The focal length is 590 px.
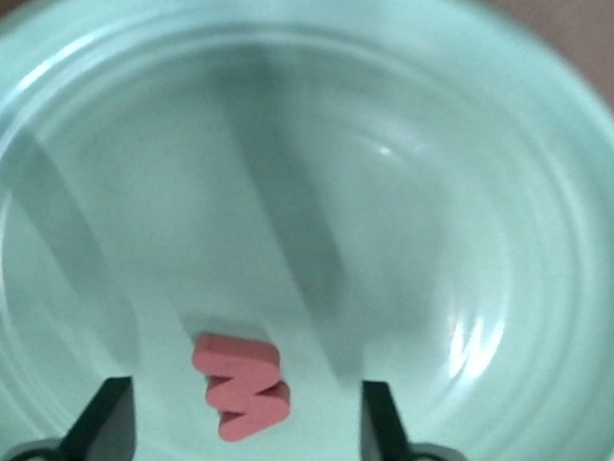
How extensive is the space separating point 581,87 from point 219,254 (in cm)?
9.8

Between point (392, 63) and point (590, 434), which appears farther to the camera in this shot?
point (590, 434)

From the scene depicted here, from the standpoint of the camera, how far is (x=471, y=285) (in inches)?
6.51

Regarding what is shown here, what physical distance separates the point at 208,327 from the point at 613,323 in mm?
109

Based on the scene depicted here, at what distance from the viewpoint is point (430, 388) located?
0.182 metres

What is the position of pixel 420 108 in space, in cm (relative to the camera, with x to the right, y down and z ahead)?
(2.7, -3.0, 14.2)

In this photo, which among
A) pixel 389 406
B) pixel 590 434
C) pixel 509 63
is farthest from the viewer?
pixel 590 434

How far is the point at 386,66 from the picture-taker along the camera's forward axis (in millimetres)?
136

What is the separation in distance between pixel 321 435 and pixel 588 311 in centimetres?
8.9

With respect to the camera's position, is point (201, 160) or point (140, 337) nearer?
point (201, 160)

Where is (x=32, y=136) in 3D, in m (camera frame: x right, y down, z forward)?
(-0.068, -0.023, 0.141)

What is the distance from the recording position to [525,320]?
0.552ft

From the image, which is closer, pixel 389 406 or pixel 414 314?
pixel 389 406

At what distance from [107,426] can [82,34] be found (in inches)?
3.43

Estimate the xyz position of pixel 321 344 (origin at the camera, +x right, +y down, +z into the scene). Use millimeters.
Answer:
(4, 33, 175)

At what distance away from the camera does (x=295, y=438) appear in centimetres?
19.1

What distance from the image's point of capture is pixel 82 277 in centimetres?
16.4

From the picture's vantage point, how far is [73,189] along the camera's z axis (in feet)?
0.500

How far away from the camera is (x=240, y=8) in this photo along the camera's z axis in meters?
0.124

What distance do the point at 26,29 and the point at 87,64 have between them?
1.8 cm

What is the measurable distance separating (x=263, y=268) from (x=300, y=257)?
0.035 ft

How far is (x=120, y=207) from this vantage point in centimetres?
15.5

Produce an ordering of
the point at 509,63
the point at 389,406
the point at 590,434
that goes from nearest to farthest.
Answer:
the point at 509,63 < the point at 389,406 < the point at 590,434
